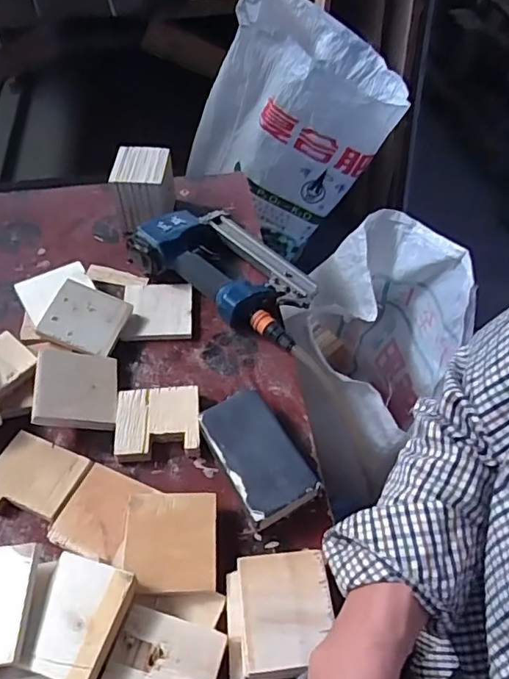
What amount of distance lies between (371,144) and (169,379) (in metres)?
0.754

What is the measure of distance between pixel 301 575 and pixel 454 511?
0.491ft

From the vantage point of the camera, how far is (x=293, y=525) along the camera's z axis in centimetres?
53.8

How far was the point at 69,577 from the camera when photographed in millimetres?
461

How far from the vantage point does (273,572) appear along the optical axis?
0.457 meters

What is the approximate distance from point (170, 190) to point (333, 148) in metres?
0.497

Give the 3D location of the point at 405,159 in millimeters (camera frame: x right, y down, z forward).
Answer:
(510, -608, 1825)

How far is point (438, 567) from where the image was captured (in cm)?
36.6

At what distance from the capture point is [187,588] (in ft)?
1.569

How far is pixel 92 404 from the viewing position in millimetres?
593

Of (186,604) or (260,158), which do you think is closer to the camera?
(186,604)

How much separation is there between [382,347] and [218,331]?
1.370 feet

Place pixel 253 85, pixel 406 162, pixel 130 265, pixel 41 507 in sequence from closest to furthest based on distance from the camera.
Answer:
pixel 41 507
pixel 130 265
pixel 253 85
pixel 406 162

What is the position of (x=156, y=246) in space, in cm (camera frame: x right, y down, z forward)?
(-12.7, -12.0, 70.3)

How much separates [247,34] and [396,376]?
725 mm

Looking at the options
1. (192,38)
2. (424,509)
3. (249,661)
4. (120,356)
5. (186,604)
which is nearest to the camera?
(424,509)

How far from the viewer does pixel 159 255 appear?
2.323 ft

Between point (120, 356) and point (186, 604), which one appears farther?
point (120, 356)

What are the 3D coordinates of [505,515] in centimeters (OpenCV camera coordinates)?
(16.4, 11.5, 34.9)

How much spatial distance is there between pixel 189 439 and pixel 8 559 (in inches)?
7.81

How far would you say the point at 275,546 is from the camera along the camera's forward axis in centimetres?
52.5

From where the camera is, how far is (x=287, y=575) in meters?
0.456

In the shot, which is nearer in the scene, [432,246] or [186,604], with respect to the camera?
[186,604]
